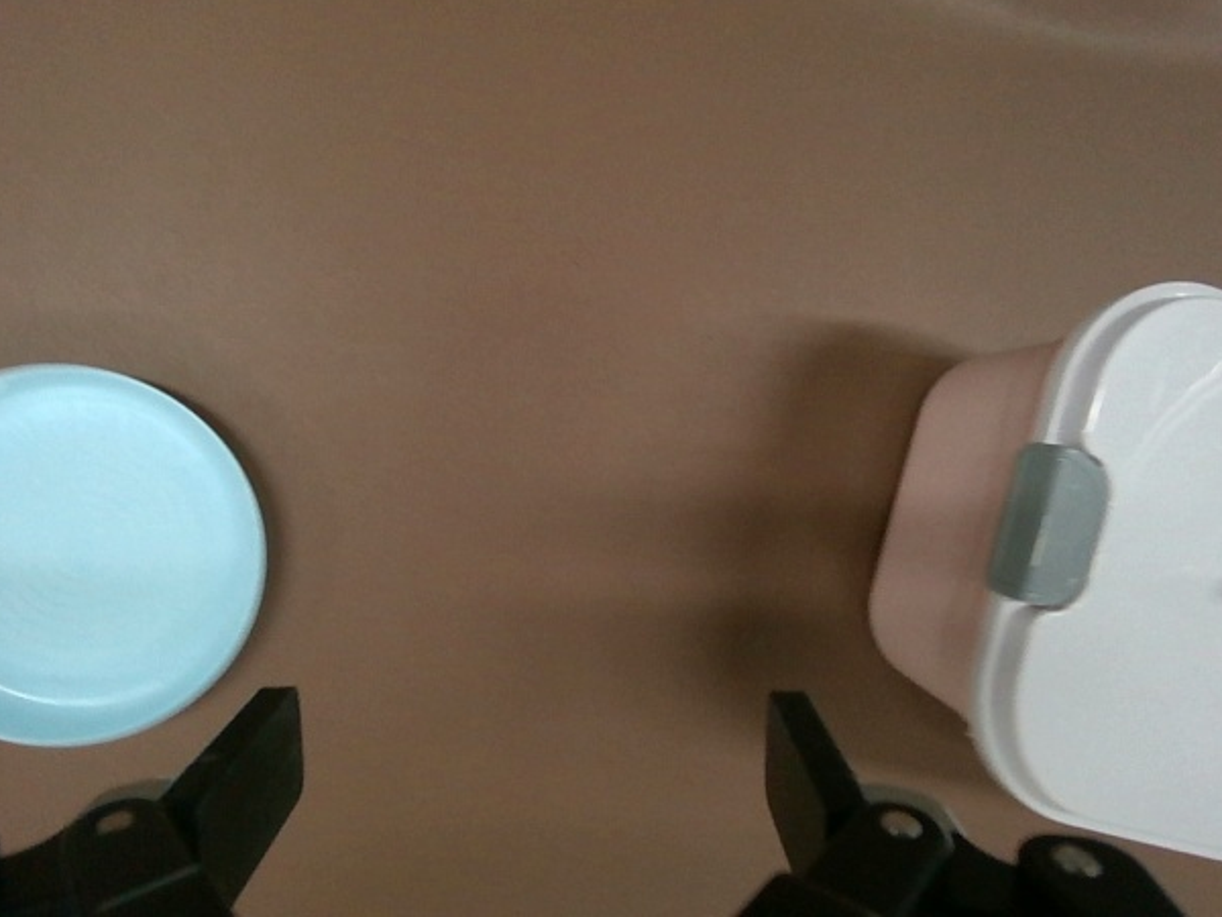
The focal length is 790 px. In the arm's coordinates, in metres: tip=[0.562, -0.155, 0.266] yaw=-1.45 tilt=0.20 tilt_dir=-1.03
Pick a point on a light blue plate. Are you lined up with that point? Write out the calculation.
Light blue plate: pixel (94, 528)
Spot straight below the gripper: (475, 548)
Error right in the picture ≈ -0.191 m
Error up in the picture ≈ 0.019 m
Picture right, in the arm's axes = (cos(yaw), sin(yaw)) = (cos(-1.45), sin(-1.45)) = (0.121, -0.993)
Picture up, in the arm's axes = (-sin(yaw), cos(yaw)) = (0.993, 0.121)
Move = error right × picture right + error up × picture up = -0.191 × (0.121, -0.993) + 0.019 × (0.993, 0.121) = (-0.004, 0.192) m
Goal = tip + move = (0.562, -0.155) + (-0.004, 0.192) = (0.558, 0.037) m
Distance to move = √((-0.004)² + 0.192²) = 0.192 m
Lined up (within 0.02 m)? 0.192 ≥ 0.02, so no
